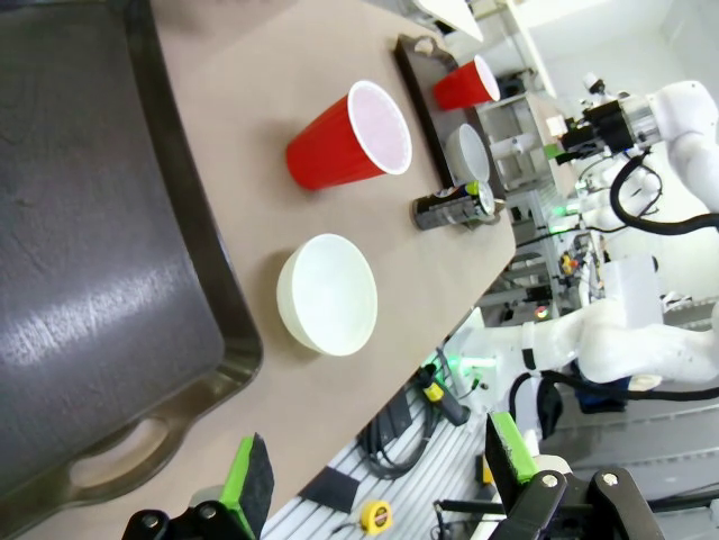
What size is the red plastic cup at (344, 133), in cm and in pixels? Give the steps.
True size ≈ 12.5 cm
Opposite edges: (289, 144), (406, 122)
Size in pixels = √((406 - 289)² + (144 - 122)²) = 119 px
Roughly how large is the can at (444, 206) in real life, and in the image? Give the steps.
True size ≈ 12.2 cm
Opposite edges: (411, 212), (493, 199)
Size in pixels = √((493 - 411)² + (212 - 199)²) = 83 px
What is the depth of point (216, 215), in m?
0.34
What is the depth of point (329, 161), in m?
0.38
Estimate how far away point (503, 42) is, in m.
3.02
